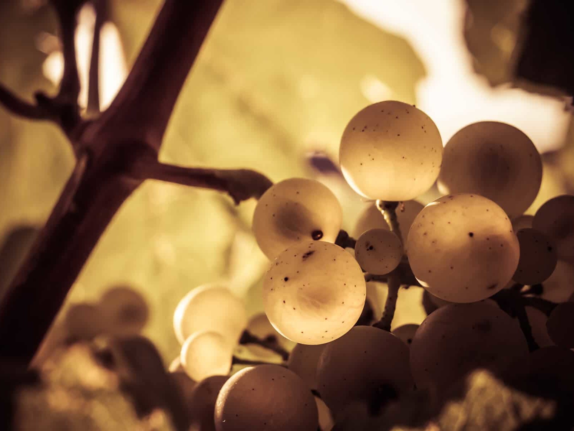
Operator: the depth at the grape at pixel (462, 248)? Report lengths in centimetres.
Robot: 9 cm.
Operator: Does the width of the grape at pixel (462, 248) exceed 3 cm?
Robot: No.
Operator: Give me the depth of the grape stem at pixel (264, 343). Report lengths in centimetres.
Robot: 12 cm.
